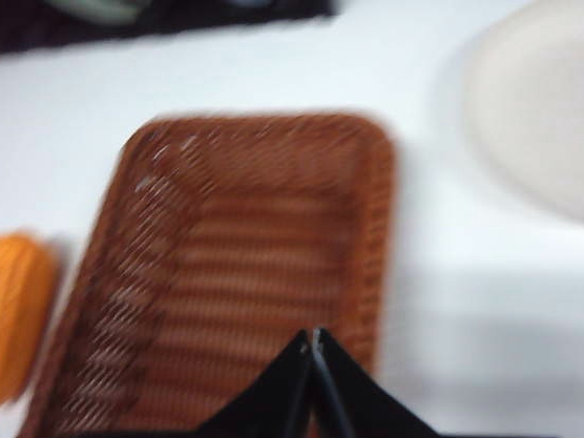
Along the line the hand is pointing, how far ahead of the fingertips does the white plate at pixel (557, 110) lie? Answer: 24.3 cm along the approach axis.
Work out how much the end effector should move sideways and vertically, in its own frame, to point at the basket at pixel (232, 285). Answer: Move the gripper 6.0 cm left and 7.8 cm down.
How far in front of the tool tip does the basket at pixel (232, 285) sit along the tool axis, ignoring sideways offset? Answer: Still 21.2 cm.
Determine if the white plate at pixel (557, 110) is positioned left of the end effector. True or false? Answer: false
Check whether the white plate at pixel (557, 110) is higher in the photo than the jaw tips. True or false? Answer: True.
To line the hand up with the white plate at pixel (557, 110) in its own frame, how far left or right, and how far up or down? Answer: You'd move 17.1 cm right and 4.3 cm up.
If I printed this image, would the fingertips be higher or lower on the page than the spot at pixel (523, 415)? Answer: In the image, the fingertips appear higher than the spot at pixel (523, 415).
